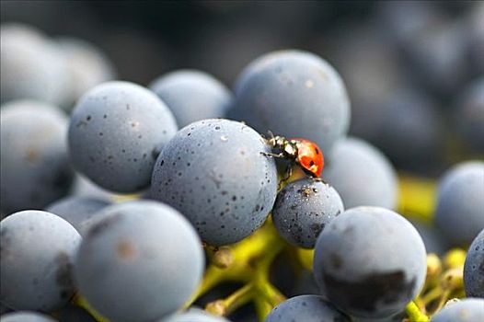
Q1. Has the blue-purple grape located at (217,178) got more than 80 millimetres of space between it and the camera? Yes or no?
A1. Yes.

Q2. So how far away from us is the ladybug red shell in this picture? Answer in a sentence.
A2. The depth at the ladybug red shell is 123 millimetres.

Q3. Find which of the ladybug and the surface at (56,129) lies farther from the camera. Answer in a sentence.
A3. Between the ladybug and the surface at (56,129), the one lying at greater depth is the surface at (56,129).

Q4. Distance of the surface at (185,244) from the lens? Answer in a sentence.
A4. From the lens, the surface at (185,244) is about 104 millimetres away.

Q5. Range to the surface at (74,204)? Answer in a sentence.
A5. The z-distance from the camera to the surface at (74,204) is 131 millimetres.

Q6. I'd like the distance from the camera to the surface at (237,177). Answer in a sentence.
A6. From where the picture was taken, the surface at (237,177) is about 114 millimetres away.

